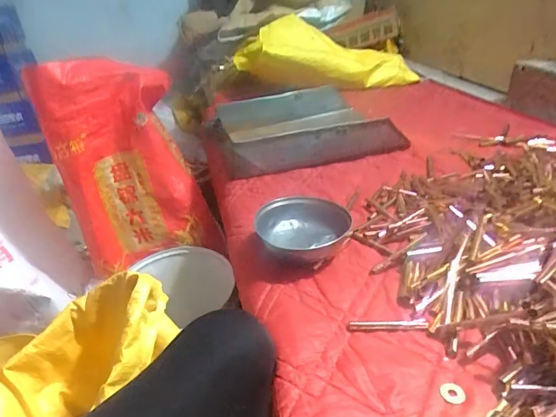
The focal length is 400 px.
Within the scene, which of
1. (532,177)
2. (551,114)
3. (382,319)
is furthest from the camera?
(551,114)

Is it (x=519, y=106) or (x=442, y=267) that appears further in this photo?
(x=519, y=106)

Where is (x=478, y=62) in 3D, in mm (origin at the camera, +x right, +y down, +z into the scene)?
(663, -487, 1400)

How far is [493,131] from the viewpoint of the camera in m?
1.011

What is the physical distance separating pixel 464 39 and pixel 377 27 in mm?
304

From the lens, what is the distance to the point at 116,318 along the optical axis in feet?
2.024

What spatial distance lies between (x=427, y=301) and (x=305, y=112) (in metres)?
0.729

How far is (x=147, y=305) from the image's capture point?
574 millimetres

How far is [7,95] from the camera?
6.870 ft

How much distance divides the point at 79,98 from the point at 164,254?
41.2cm

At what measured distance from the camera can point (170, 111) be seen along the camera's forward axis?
2525mm

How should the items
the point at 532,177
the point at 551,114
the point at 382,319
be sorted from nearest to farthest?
the point at 382,319 < the point at 532,177 < the point at 551,114

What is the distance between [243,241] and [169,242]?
1.141 feet

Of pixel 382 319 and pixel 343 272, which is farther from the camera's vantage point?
pixel 343 272

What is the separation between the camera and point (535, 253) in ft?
1.692

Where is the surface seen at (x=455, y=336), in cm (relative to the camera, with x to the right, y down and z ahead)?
(19.5, 14.2, 46.2)

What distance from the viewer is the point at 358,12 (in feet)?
5.356

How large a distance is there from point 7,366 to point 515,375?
0.671 metres

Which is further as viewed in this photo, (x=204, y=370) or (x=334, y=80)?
(x=334, y=80)

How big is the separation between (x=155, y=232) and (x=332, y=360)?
1.954 ft

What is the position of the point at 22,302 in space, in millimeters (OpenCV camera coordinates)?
(-595, 220, 887)

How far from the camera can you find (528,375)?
0.414 m

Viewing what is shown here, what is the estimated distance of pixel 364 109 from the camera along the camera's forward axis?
1.181 meters
